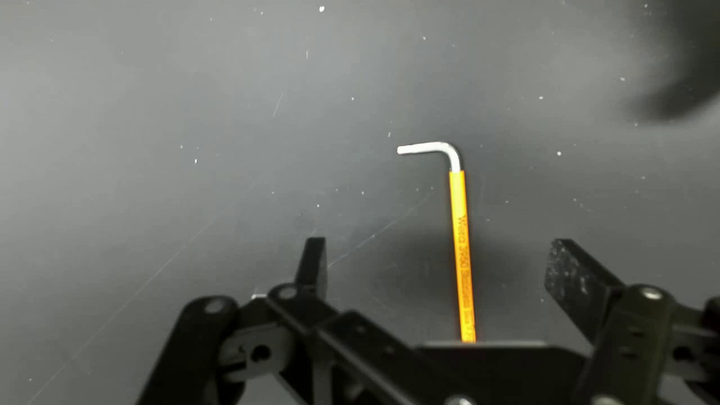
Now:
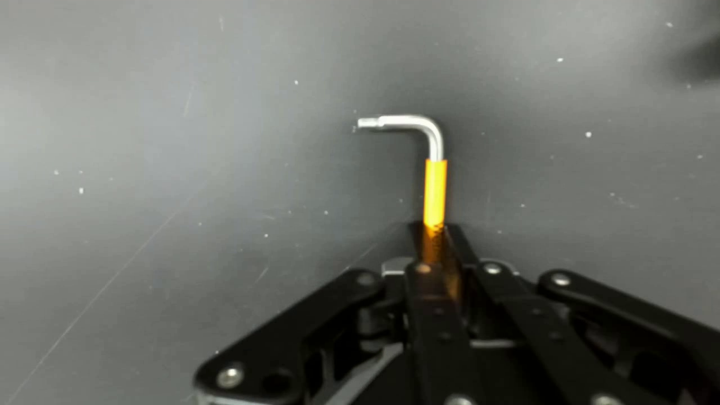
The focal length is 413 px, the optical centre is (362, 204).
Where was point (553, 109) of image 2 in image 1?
[534, 133]
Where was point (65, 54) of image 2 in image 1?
[200, 66]
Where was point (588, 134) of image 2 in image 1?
[559, 153]
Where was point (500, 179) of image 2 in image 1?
[491, 181]
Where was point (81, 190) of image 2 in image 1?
[195, 160]
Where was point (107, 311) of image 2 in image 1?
[199, 250]
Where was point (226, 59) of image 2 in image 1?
[306, 79]
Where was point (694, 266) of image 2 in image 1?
[636, 262]
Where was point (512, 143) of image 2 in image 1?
[502, 155]
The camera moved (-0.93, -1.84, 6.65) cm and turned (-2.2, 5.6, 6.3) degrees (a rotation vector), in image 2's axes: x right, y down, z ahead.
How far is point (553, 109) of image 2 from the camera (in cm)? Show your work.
Same point in image 1: (534, 133)
Lens distortion: small
Without the rotation = (534, 133) rotated by (2.2, -5.6, -6.3) degrees = (480, 103)
Parallax in x = 480 - 553 = -73 px
Pixels from centre = 480 - 362 = 118 px
Depth = (focal length · move right - pixels from centre · move ahead) / parallax = (413 · (-0.93) - 118 · 6.65) / (-73) = (-384.09 - 784.7) / (-73) = -1168.79 / (-73) = 16.0 cm
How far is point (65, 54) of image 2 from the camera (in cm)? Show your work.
Same point in image 1: (200, 66)
Lens distortion: small
Without the rotation = (200, 66) rotated by (2.2, -5.6, -6.3) degrees = (133, 63)
Parallax in x = 133 - 65 = 68 px
Pixels from centre = 133 - 362 = -229 px
Depth = (focal length · move right - pixels from centre · move ahead) / parallax = (413 · (-0.93) - (-229) · 6.65) / 68 = (-384.09 - (-1522.85)) / 68 = 1138.76 / 68 = 16.7 cm
